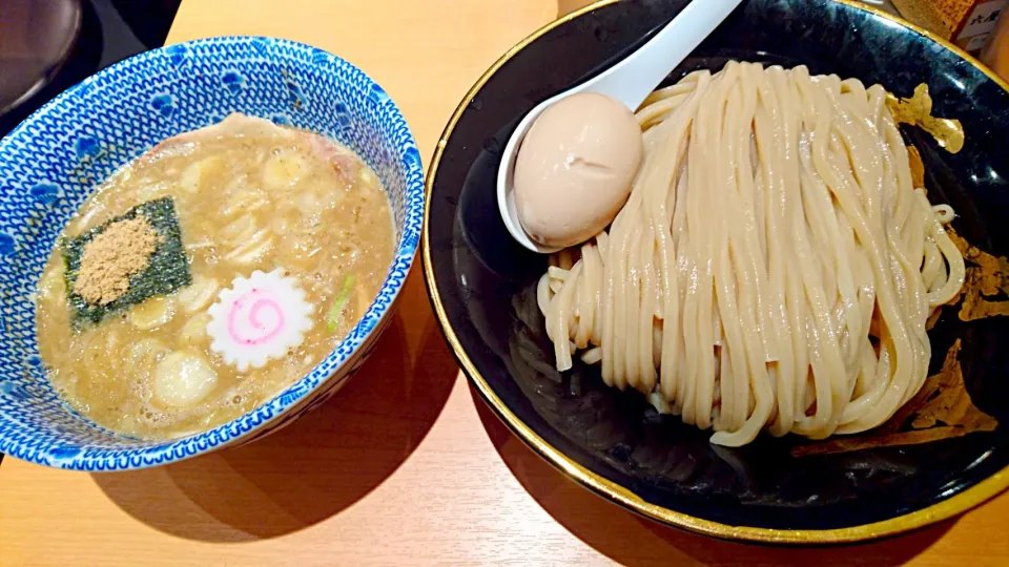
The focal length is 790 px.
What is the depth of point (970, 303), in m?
0.265
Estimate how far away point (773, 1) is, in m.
0.302
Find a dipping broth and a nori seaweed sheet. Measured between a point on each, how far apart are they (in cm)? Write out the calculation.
Dipping broth: pixel (215, 272), depth ≈ 27.5 cm
Nori seaweed sheet: pixel (143, 281), depth ≈ 27.4 cm
Offset in the image plane ≈ 2.5 cm
Depth offset = 27.5 - 27.4 = 0.1 cm
Distance = √(offset in the image plane² + depth offset²) = √(2.5² + 0.1²) = 2.5 cm
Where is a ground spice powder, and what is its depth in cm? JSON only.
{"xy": [115, 259], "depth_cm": 27.7}
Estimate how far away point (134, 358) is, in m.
0.260
